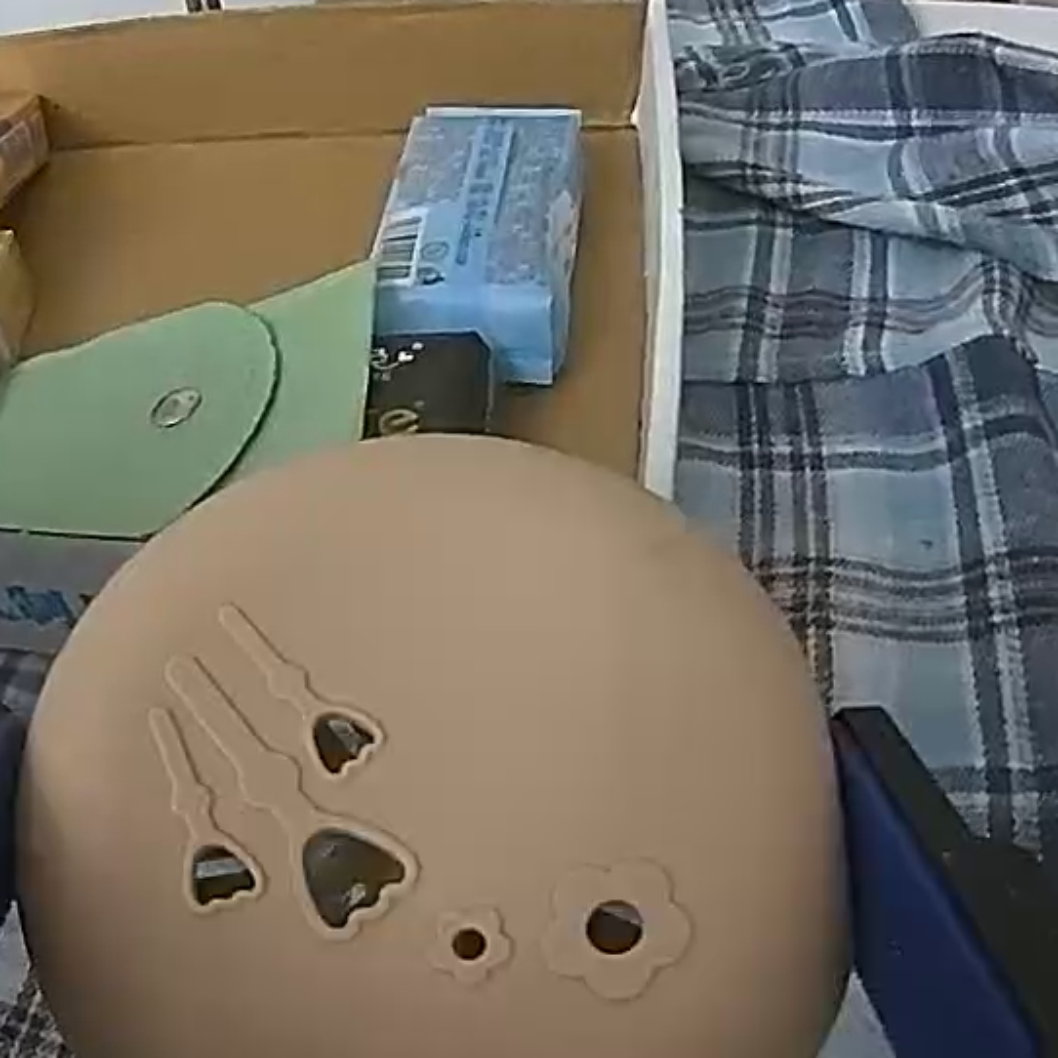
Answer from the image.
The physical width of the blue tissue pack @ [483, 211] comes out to 4.2 centimetres.
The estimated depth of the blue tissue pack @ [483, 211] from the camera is 25.6 centimetres.
